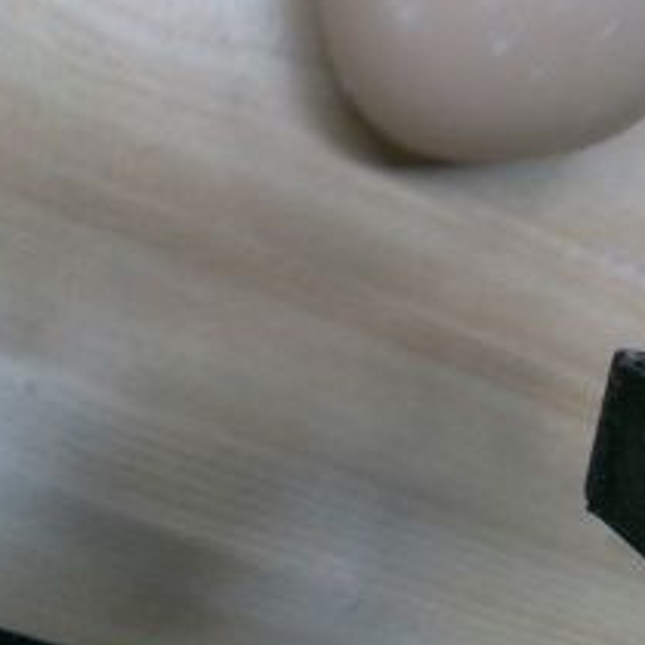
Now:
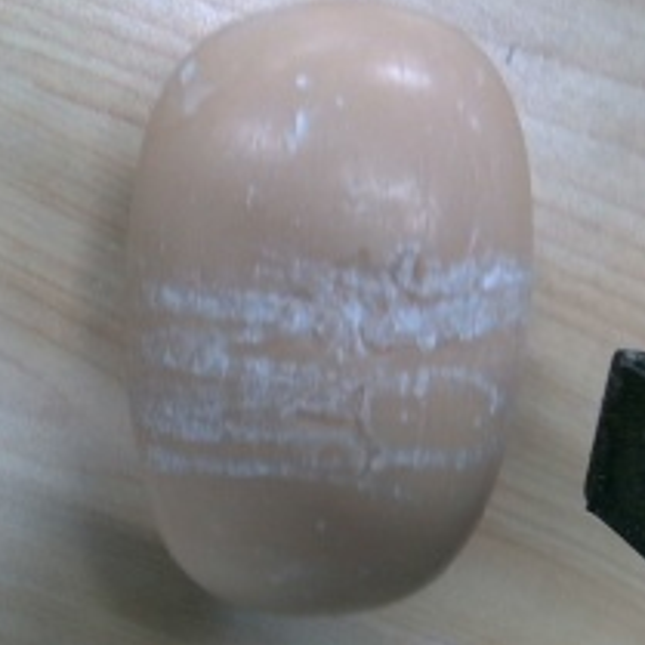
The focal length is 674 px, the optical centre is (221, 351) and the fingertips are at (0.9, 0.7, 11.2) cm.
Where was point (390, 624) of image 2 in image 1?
[571, 241]
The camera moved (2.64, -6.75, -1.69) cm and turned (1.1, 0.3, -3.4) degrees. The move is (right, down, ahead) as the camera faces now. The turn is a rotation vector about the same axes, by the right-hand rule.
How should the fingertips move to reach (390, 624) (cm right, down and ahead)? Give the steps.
Match in image 1: (571, 241)
Lens distortion: small
With the camera's turn undone = (571, 241) rotated by (-1.1, -0.3, 3.4) degrees = (571, 275)
Shift in y = 275 - 624 = -349 px
Pixels from centre = 275 - 351 = -76 px
Depth = (focal length · move down - pixels from centre · move ahead) / shift = (674 · (-6.75) - (-76) · (-1.69)) / (-349) = (-4549.5 - 128.44) / (-349) = -4677.94 / (-349) = 13.4 cm
Right of the camera = (x - centre x) · depth / focal length = (390 - 221) · 13.4 / 674 = 3.4 cm
Down from the camera = (y - centre y) · depth / focal length = (624 - 351) · 13.4 / 674 = 5.4 cm
From the fingertips = (right, down, depth) - fingertips = (3.4, 5.4, 13.4) - (0.9, 0.7, 11.2) = (2.5, 4.7, 2.2) cm
Between the fingers? no
